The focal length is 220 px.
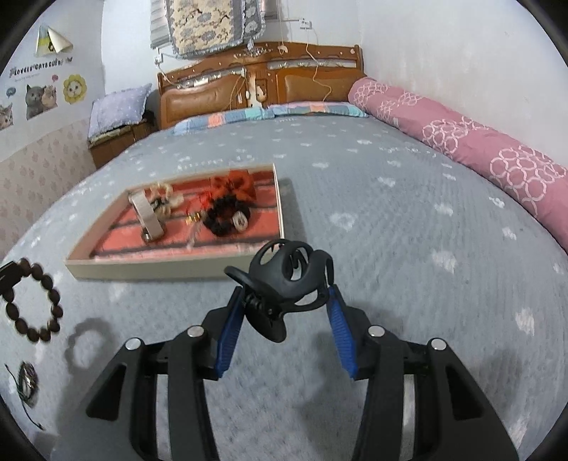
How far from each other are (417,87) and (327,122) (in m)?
0.602

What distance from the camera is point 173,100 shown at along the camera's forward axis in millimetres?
1431

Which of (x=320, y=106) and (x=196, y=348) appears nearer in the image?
(x=196, y=348)

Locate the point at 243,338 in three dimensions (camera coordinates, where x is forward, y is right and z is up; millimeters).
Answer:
(163, -34, -87)

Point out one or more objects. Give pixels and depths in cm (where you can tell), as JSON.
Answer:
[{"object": "red-orange scrunchie", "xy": [234, 186], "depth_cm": 32.5}, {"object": "white band", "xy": [147, 216]}, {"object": "pink rolled quilt", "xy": [462, 138], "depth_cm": 47.9}, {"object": "cord", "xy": [27, 381]}, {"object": "black scrunchie", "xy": [225, 216], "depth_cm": 28.4}]

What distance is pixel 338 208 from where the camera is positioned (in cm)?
30.8

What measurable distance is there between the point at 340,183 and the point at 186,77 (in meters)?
1.886

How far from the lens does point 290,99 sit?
1.466 metres

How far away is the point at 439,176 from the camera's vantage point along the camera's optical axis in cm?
39.6

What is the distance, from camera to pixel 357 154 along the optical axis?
0.520 metres

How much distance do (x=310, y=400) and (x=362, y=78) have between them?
1831mm

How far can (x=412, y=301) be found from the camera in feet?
0.563

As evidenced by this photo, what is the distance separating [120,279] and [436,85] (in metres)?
1.321

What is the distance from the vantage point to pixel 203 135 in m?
0.979

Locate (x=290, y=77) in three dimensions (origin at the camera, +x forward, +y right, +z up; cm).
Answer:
(140.8, 4.7, 122.6)

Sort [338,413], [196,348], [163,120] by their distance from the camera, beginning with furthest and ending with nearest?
1. [163,120]
2. [338,413]
3. [196,348]

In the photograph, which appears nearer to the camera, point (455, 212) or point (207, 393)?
point (207, 393)

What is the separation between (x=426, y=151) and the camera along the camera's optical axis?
56.9 cm
